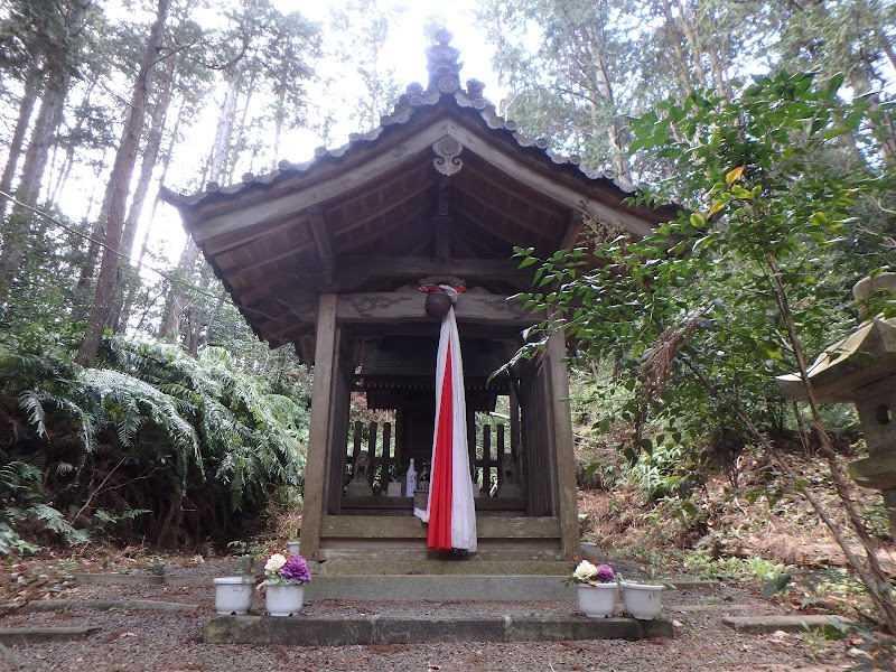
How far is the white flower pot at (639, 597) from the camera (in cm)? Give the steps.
Edge pixels: (620, 586), (664, 586)
Physical size ~ 26.4 cm
Size in the image = 664 - 620 = 44 px
Focal length ~ 550 px
Depth = focal length * physical size / size in the image = 550 * 26.4 / 44 = 330.0 cm
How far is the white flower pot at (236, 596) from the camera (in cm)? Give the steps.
Edge pixels: (213, 581), (255, 581)
Physical size ~ 25.1 cm
Size in the image = 255 - 213 = 42 px
Depth = focal length * physical size / size in the image = 550 * 25.1 / 42 = 328.7 cm
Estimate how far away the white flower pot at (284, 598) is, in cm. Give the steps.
Edge pixels: (265, 600), (303, 600)
Physical size ~ 23.3 cm
Size in the image = 303 - 265 = 38 px
Depth = focal length * physical size / size in the image = 550 * 23.3 / 38 = 337.2 cm
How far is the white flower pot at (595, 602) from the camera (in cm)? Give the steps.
Edge pixels: (577, 597), (617, 597)
Physical size ~ 24.9 cm
Size in the image = 617 - 577 = 40 px
Depth = focal length * physical size / size in the image = 550 * 24.9 / 40 = 342.4 cm
